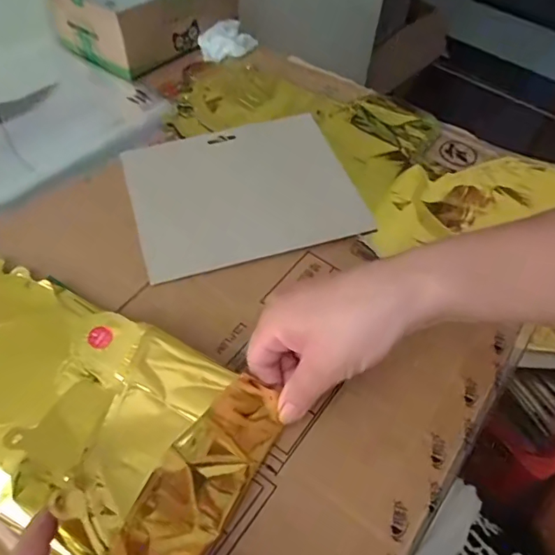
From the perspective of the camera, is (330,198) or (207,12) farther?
(207,12)

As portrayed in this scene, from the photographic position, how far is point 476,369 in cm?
35.5

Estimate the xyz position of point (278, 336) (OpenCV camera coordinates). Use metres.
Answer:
(0.001, 0.035, 0.294)

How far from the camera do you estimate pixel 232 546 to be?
0.902 feet

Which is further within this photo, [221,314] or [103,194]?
[103,194]

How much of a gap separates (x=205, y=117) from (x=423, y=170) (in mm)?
228

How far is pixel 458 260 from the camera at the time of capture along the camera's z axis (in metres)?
0.271

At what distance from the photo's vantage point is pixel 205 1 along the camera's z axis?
0.578 m

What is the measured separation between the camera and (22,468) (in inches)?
11.08

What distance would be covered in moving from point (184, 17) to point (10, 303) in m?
0.388

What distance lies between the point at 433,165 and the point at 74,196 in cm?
33.8

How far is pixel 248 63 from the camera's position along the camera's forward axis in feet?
1.903

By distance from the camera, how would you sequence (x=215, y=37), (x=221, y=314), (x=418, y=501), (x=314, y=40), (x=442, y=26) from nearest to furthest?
1. (x=418, y=501)
2. (x=221, y=314)
3. (x=215, y=37)
4. (x=442, y=26)
5. (x=314, y=40)

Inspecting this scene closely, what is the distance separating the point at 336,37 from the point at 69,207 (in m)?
0.772

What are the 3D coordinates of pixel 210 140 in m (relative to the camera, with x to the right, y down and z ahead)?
(-0.066, -0.135, 0.487)

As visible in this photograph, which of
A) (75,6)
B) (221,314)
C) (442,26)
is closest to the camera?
(221,314)

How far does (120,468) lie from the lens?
281 millimetres

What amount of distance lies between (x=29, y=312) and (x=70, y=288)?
0.112 ft

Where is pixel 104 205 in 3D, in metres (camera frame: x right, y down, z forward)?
(-0.150, -0.063, 0.432)

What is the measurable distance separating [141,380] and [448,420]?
0.203 metres

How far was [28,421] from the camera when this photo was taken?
305mm

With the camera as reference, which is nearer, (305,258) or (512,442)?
(305,258)

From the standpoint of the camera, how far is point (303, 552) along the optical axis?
27.7cm
